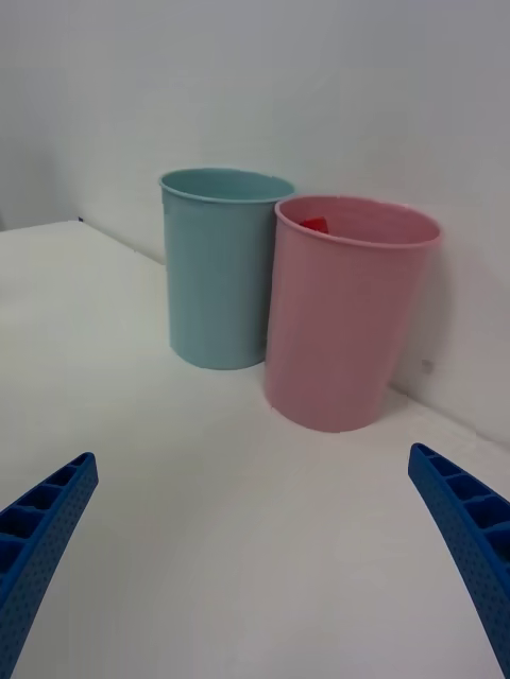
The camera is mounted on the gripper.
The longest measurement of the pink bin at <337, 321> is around 0.263 m.
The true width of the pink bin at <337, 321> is 0.141 m.
